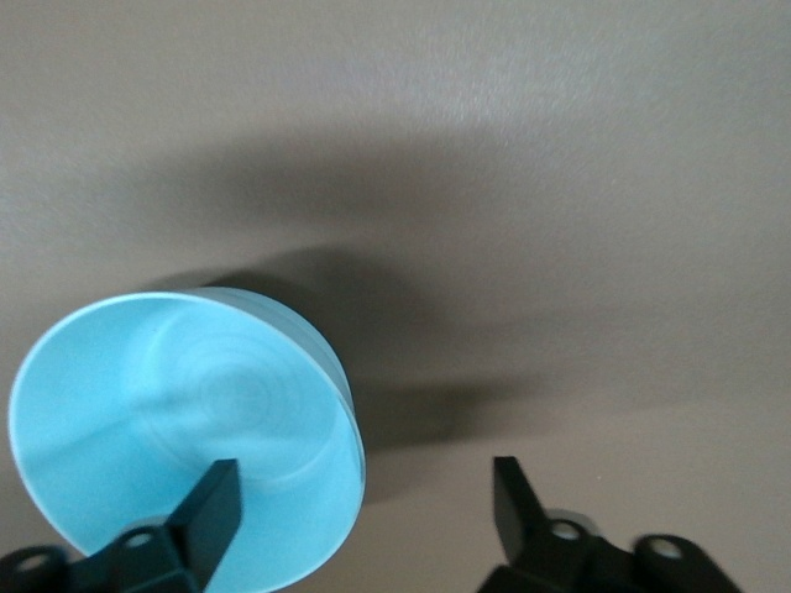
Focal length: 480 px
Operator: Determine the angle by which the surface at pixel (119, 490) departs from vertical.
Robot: Approx. 26 degrees.
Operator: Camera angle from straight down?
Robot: Approx. 17 degrees.
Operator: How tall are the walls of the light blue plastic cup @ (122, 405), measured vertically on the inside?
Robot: Approx. 4.0 cm.
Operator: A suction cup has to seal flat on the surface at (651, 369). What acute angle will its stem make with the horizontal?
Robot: Approx. 90 degrees.
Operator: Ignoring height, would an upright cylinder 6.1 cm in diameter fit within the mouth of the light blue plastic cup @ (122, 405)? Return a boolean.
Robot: True
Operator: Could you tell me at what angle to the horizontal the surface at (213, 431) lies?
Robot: Approx. 1 degree.
